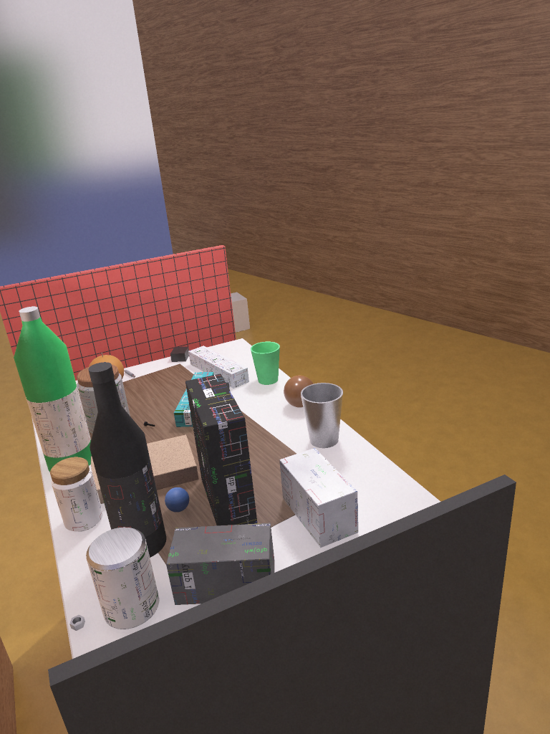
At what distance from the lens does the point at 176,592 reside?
740 mm

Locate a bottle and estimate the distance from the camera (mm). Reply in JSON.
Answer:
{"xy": [51, 391], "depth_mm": 972}

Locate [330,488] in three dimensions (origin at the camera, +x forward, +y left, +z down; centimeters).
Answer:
(82.2, -8.1, 17.8)

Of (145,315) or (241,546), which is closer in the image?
(241,546)

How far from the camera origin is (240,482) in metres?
0.829

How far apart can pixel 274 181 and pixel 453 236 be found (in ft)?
5.480

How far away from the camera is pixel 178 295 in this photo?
5.068ft

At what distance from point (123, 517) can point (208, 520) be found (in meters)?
0.153

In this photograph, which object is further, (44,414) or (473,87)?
(473,87)

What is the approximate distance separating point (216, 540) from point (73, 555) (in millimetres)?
257

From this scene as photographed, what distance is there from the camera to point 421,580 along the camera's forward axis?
0.733 metres

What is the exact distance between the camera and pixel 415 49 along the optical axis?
3.230 m

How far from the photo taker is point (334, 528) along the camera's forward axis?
821 millimetres

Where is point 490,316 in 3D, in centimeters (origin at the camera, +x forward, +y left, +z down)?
(344.5, -132.7, -31.0)

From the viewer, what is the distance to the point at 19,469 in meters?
2.586

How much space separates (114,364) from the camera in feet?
4.358

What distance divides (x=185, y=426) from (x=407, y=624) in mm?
591

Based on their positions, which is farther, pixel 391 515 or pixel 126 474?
pixel 391 515

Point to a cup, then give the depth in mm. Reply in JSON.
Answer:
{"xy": [266, 362], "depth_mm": 1277}
